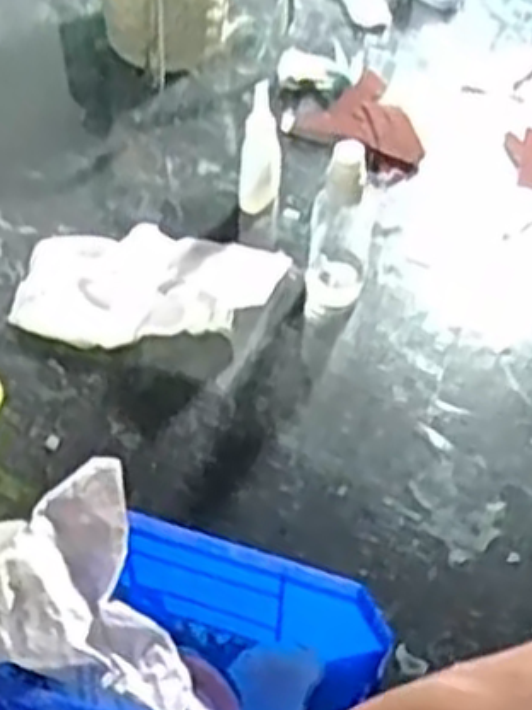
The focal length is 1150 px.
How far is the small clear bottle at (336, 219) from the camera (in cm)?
65.3
